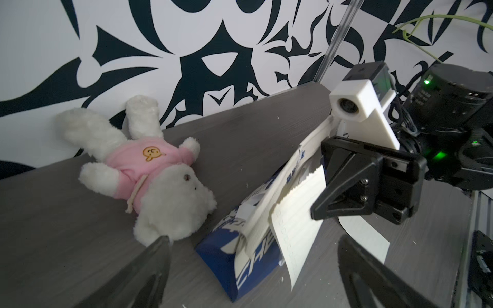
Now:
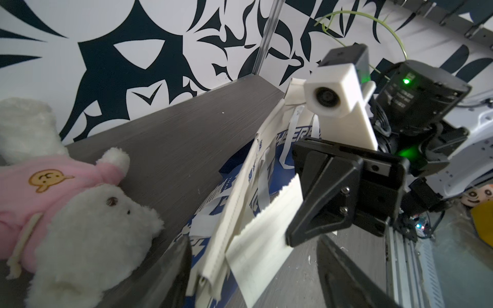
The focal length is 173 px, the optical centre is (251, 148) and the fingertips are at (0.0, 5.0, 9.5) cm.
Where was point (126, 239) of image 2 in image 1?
[192, 207]
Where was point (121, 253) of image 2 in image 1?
[188, 216]
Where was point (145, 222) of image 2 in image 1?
[205, 199]
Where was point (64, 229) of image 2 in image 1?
[158, 189]
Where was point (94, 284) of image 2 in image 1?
[169, 232]
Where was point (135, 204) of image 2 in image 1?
[200, 184]
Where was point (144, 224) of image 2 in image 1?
[204, 201]
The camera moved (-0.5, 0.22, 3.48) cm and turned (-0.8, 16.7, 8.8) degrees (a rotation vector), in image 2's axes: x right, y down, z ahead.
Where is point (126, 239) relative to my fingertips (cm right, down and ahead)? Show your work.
Match in image 1: (192, 207)
Lens distortion: small
Corrected for the turn = (192, 207) rotated by (0.8, -16.7, -8.8) degrees = (140, 227)
Shift in x = 140 − 126 = 14 px
Pixels from centre = 140 − 251 = -111 px
Depth = (focal length × move right − pixels from centre × move ahead) / shift = (173 × (-0.5) − (-111) × 3.48) / 14 = (-86.5 − (-386.28)) / 14 = 299.78 / 14 = 21.4 cm
Right of the camera ≈ -15.5 cm
Down from the camera ≈ 10.6 cm
From the fingertips = (right, down, depth) − fingertips = (-15.5, 10.6, 21.4) − (0.0, 5.0, 9.5) = (-15.5, 5.6, 11.9) cm
Between the fingers? no
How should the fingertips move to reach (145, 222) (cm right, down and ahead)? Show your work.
Match in image 1: (205, 199)
Lens distortion: small
Corrected for the turn = (205, 199) rotated by (0.8, -16.7, -8.8) degrees = (155, 214)
Shift in x = 155 − 145 = 10 px
Pixels from centre = 155 − 251 = -96 px
Depth = (focal length × move right − pixels from centre × move ahead) / shift = (173 × (-0.5) − (-96) × 3.48) / 10 = (-86.5 − (-334.08)) / 10 = 247.58 / 10 = 24.8 cm
Right of the camera ≈ -15.2 cm
Down from the camera ≈ 10.0 cm
From the fingertips = (right, down, depth) − fingertips = (-15.2, 10.0, 24.8) − (0.0, 5.0, 9.5) = (-15.2, 5.0, 15.3) cm
Between the fingers? no
